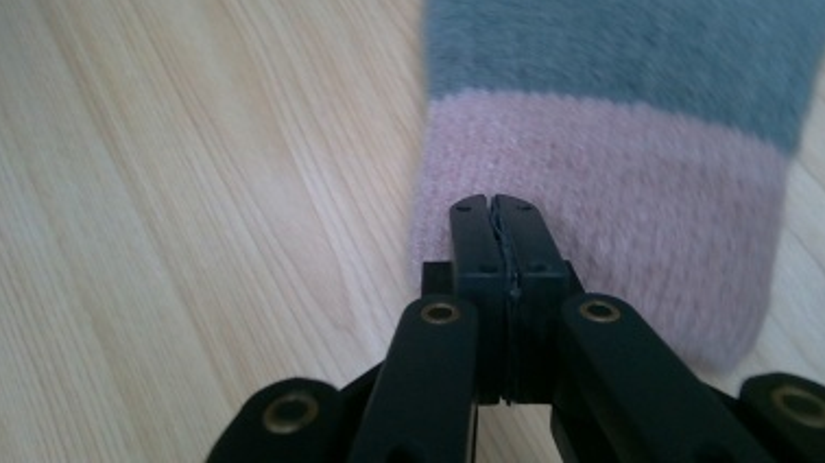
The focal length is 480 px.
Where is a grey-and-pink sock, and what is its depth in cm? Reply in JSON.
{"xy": [625, 53], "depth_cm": 10.5}
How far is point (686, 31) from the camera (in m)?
0.123
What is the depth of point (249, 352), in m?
0.128
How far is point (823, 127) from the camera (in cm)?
11.8
